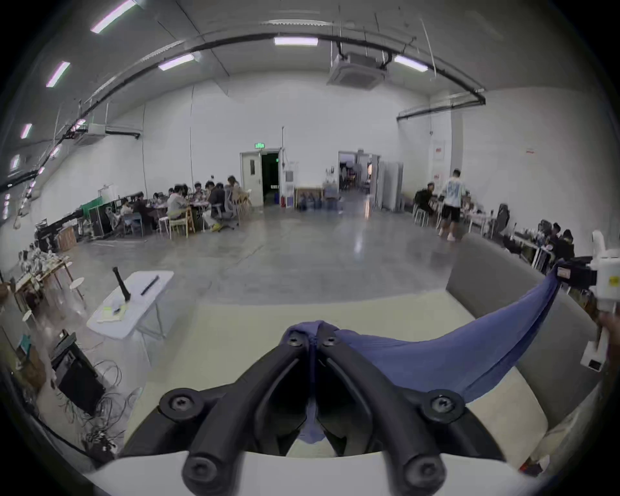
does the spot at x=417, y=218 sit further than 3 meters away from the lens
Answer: Yes
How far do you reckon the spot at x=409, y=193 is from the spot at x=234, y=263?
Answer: The distance separating the spot at x=409, y=193 and the spot at x=234, y=263 is roughly 7.11 meters.
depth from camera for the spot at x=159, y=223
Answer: Seen from the camera, the spot at x=159, y=223 lies at a depth of 3.90 meters.
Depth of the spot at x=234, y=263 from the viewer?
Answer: Along the camera's viewing axis, the spot at x=234, y=263 is 2.62 meters out.
